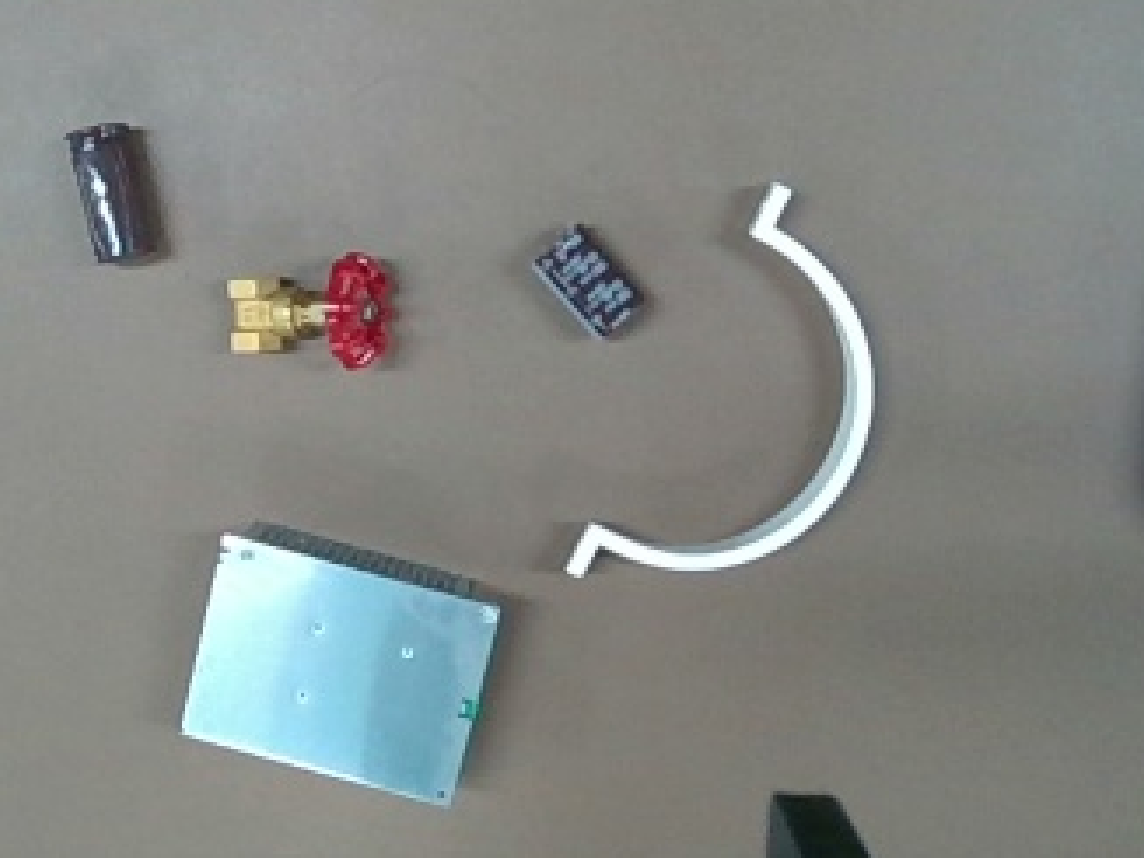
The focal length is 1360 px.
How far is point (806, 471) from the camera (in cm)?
62.5
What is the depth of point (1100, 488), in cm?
61.4
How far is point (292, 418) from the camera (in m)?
0.65
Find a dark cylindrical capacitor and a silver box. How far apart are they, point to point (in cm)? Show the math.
Dark cylindrical capacitor: at (110, 166), depth ≈ 61.6 cm
Silver box: at (344, 656), depth ≈ 61.6 cm
Offset across the image ≈ 24.6 cm
Depth offset = 61.6 − 61.6 = 0.0 cm
Distance = √(offset across the image² + depth offset²) = √(24.6² + 0.0²) = 24.6 cm
